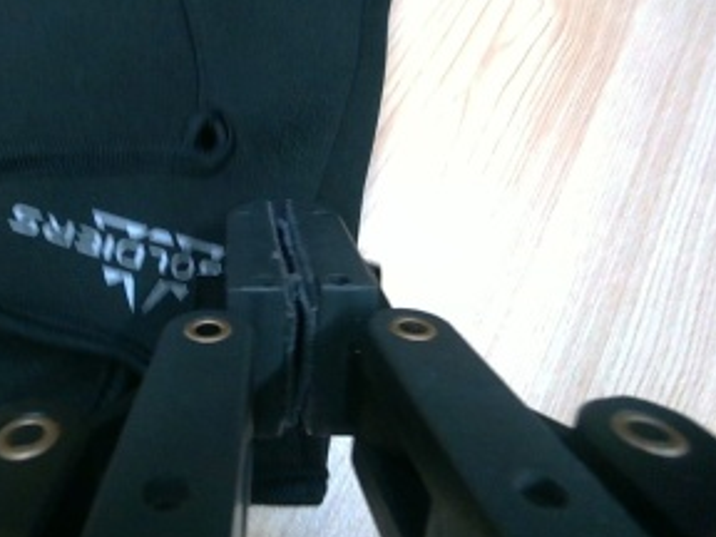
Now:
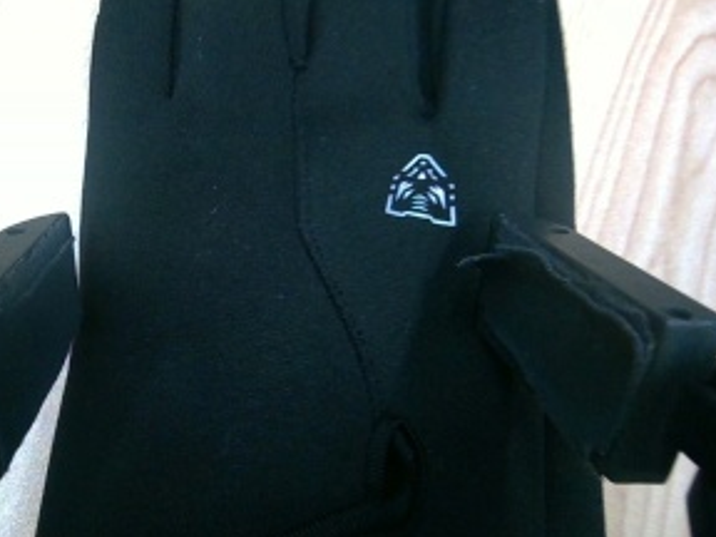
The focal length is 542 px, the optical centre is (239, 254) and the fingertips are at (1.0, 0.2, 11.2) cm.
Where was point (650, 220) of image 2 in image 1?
[461, 70]
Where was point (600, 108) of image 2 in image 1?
out of view
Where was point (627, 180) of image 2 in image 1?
[450, 41]
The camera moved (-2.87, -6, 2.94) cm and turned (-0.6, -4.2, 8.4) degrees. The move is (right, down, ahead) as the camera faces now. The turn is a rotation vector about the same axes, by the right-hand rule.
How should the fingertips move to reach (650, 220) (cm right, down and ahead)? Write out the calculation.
In image 1: (461, 70)
Lens distortion: small
Without the rotation = (461, 70) rotated by (0.6, 4.2, -8.4) degrees = (479, 23)
Shift in y = 23 - 220 = -197 px
Pixels from centre = 23 - 254 = -231 px
Depth = (focal length × move down - pixels from centre × move ahead) / shift = (542 × (-6) - (-231) × 2.94) / (-197) = (-3252 - (-679.14)) / (-197) = -2572.86 / (-197) = 13.1 cm
Right of the camera = (x - centre x) × depth / focal length = (650 - 239) × 13.1 / 542 = 9.9 cm
Down from the camera = (y - centre y) × depth / focal length = (220 - 254) × 13.1 / 542 = -0.8 cm
From the fingertips = (right, down, depth) - fingertips = (9.9, -0.8, 13.1) - (1.0, 0.2, 11.2) = (8.9, -1.0, 1.9) cm
Between the fingers? no
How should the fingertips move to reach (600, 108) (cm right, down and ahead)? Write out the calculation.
In image 1: out of view, so can't triangulate
Depth ≈ 13.8 cm
Right of the camera = (x - centre x) × depth / focal length = (600 - 239) × 13.8 / 542 = 9.2 cm
Down from the camera = (y - centre y) × depth / focal length = (108 - 254) × 13.8 / 542 = -3.7 cm
From the fingertips = (right, down, depth) - fingertips = (9.2, -3.7, 13.8) - (1.0, 0.2, 11.2) = (8.2, -3.9, 2.6) cm
Between the fingers? no
